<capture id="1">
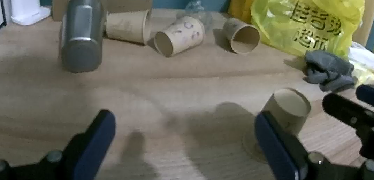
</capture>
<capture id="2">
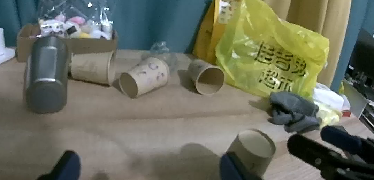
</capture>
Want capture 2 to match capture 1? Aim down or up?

Down.

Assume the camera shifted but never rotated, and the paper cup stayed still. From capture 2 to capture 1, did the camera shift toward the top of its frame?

No.

